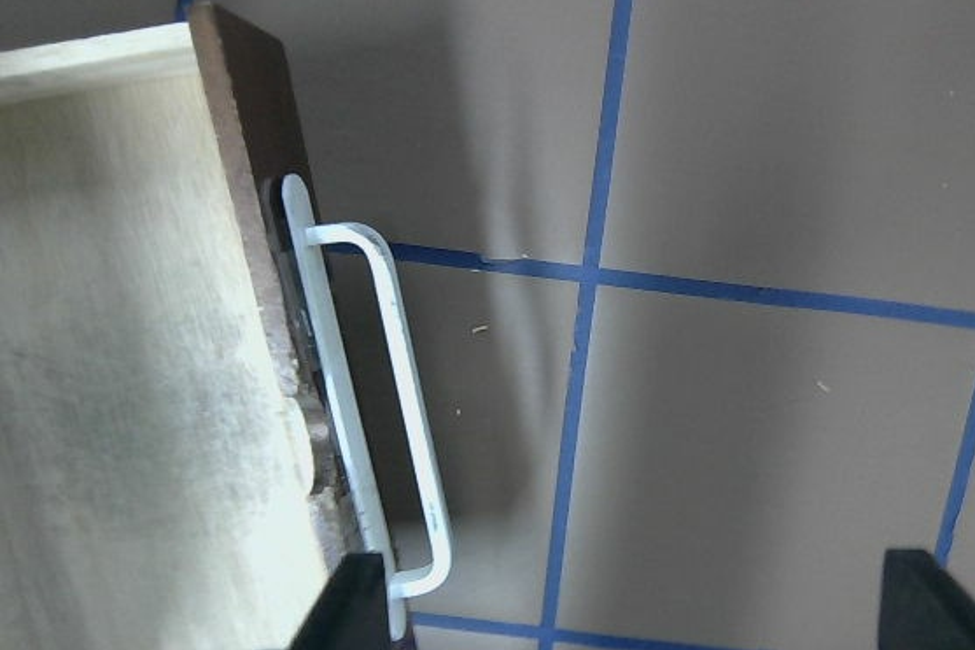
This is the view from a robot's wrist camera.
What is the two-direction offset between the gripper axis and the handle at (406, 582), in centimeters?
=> Move 8.9 cm to the left and 9.5 cm down.
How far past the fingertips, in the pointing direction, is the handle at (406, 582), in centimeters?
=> Close to 18.3 cm.
